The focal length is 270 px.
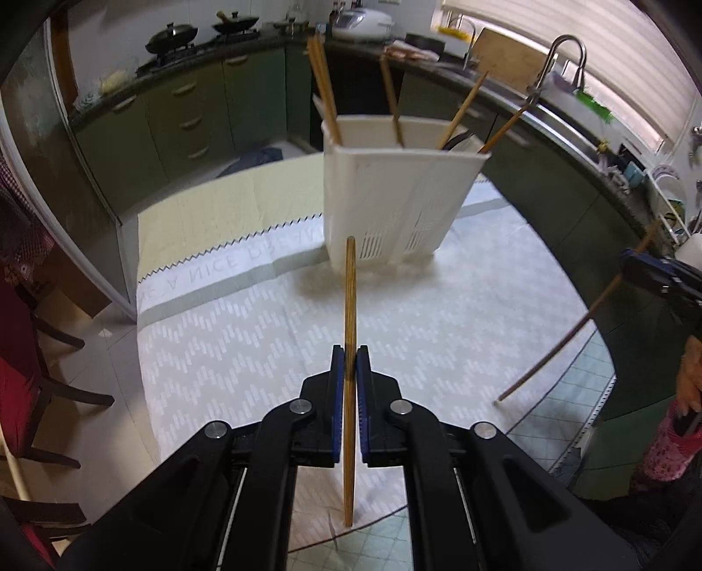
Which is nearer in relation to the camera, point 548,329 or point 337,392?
point 337,392

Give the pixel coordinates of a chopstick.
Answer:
[349, 333]

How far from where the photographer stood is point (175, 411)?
0.686 ft

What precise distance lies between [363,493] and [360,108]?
135.8cm

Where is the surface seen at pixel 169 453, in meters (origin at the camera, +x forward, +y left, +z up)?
(0.185, 0.176, -0.162)

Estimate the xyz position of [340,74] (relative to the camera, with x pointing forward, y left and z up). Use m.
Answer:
(0.999, 0.041, 1.031)

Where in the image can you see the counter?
[594,172]

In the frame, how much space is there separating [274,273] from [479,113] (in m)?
0.86

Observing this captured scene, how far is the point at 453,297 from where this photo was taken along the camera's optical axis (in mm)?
306

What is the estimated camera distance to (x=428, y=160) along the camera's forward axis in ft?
0.62

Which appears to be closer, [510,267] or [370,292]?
[370,292]

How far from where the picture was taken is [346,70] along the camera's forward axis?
3.143 feet

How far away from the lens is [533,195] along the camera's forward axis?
706 mm

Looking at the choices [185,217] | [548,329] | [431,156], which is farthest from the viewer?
[185,217]

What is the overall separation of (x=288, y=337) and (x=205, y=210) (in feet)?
0.78

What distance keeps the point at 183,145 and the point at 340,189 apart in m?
1.58

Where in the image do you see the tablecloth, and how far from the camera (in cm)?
[228, 351], 25.0 cm

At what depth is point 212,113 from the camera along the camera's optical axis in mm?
1174

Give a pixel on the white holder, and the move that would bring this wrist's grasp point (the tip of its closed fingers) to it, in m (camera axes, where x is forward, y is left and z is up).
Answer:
(395, 197), offset (0.091, -0.040, 0.113)

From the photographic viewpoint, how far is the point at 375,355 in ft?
0.86

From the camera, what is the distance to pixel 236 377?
0.24 metres
